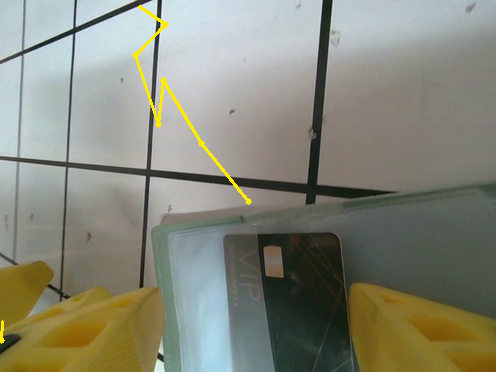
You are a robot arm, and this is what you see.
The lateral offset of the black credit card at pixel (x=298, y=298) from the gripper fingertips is 1.7cm right.
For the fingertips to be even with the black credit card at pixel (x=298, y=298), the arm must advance 1.6cm.
